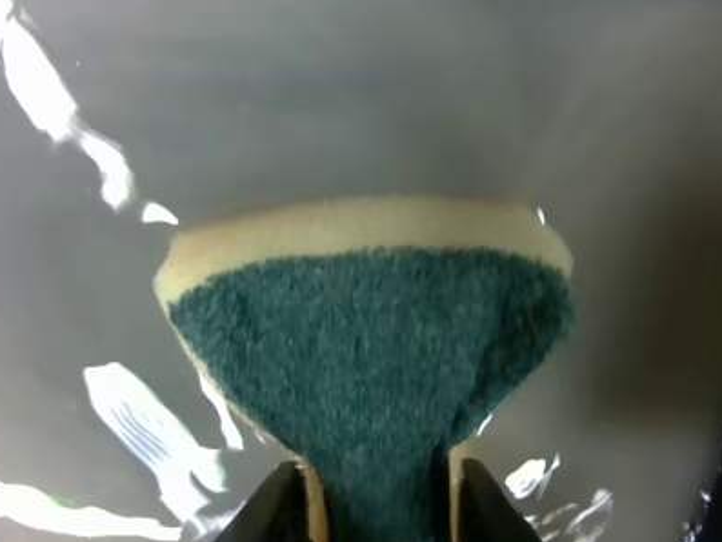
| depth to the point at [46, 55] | 3.4 in |
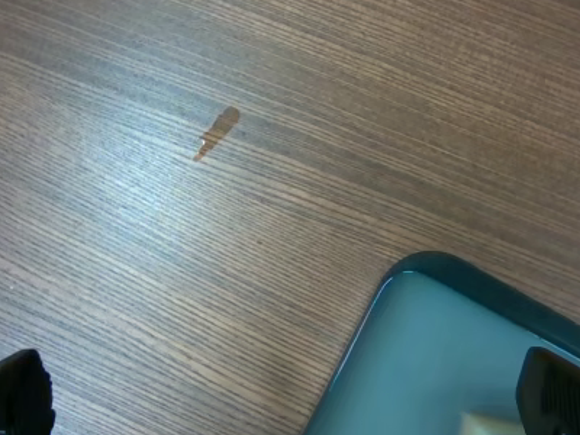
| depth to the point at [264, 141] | 10.0 in |
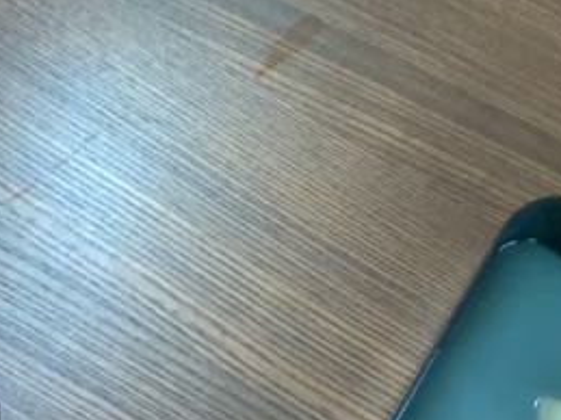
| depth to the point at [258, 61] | 11.4 in |
